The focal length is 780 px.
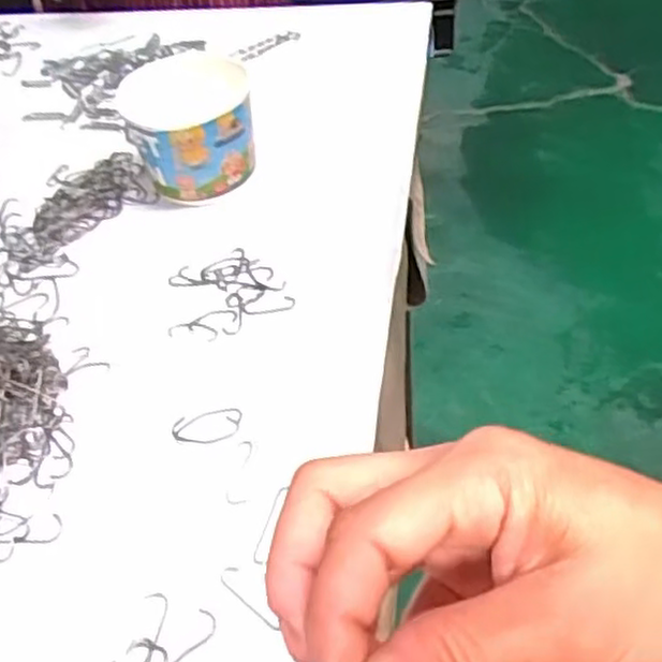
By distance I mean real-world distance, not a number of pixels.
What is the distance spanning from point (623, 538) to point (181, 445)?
28.8 cm

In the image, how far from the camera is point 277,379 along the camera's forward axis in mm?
456

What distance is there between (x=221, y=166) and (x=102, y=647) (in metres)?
0.324

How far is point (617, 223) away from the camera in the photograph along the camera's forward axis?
63.89 inches

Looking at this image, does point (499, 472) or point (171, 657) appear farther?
point (171, 657)

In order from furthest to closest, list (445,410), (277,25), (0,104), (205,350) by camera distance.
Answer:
1. (445,410)
2. (277,25)
3. (0,104)
4. (205,350)

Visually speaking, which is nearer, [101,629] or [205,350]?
[101,629]

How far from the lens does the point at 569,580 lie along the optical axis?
0.177m

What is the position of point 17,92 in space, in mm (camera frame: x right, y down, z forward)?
(-286, -218, 706)

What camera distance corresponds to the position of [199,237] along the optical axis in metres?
0.548

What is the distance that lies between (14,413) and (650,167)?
158.6 cm

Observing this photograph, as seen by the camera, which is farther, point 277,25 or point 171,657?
point 277,25

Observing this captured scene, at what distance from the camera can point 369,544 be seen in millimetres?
181

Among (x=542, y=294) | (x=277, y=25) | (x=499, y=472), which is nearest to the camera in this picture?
(x=499, y=472)

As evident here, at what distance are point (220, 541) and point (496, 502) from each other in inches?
9.02

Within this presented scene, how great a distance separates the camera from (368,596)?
179 millimetres

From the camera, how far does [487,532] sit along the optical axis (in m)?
0.186

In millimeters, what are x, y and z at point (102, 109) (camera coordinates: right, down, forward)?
(-197, -190, 666)

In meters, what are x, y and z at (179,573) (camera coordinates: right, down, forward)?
(-0.073, 0.117, 0.375)

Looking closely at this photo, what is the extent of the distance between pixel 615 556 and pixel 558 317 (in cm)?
133.6

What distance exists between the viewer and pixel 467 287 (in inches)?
60.65

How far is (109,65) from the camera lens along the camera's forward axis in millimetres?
718

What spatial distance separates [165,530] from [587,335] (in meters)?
1.189
